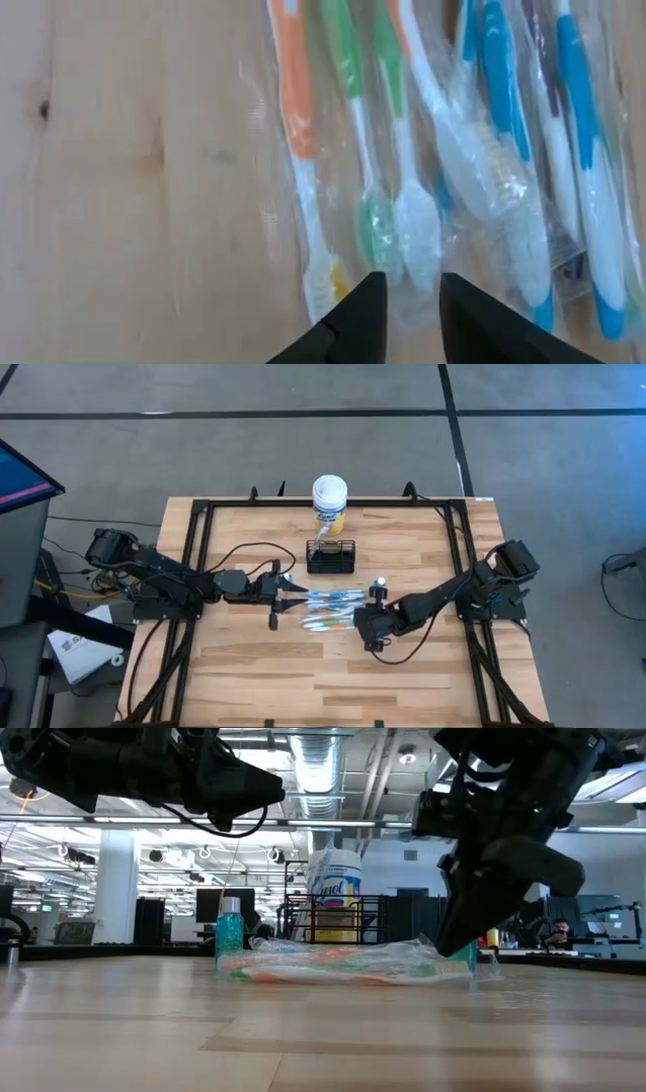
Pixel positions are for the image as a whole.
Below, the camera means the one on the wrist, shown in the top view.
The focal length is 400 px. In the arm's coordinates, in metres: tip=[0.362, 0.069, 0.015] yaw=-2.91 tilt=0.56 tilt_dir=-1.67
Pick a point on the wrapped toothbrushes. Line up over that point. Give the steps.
Wrapped toothbrushes: at (414, 292)
Going straight down, the gripper lands at: (392, 287)
Error right in the image ≈ 0.008 m
Error up in the image ≈ -0.002 m
Image right, in the arm's axes = (cos(yaw), sin(yaw)) = (cos(-2.91), sin(-2.91)) = (-0.973, -0.230)
Image up, in the arm's axes = (-sin(yaw), cos(yaw)) = (0.230, -0.973)
Move = error right · image right + error up · image up = 0.008 · (-0.973, -0.230) + (-0.002) · (0.230, -0.973) = (-0.008, 0.000) m
Goal = tip + move = (0.362, 0.069) + (-0.008, 0.000) = (0.354, 0.069) m
Distance to move = √((-0.008)² + 0.000²) = 0.008 m
Lined up already (within 0.02 m)? 0.008 < 0.02, so yes
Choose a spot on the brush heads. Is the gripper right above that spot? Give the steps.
Brush heads: at (406, 232)
Going straight down, the gripper lands at: (392, 287)
Error right in the image ≈ 0.005 m
Error up in the image ≈ 0.019 m
Image right, in the arm's axes = (cos(yaw), sin(yaw)) = (cos(-2.91), sin(-2.91)) = (-0.973, -0.230)
Image up, in the arm's axes = (-sin(yaw), cos(yaw)) = (0.230, -0.973)
Move = error right · image right + error up · image up = 0.005 · (-0.973, -0.230) + 0.019 · (0.230, -0.973) = (0.000, -0.020) m
Goal = tip + move = (0.362, 0.069) + (0.000, -0.020) = (0.362, 0.049) m
Distance to move = √(0.000² + (-0.020)²) = 0.02000 m
Lined up (within 0.02 m)? 0.02000 ≥ 0.02, so no
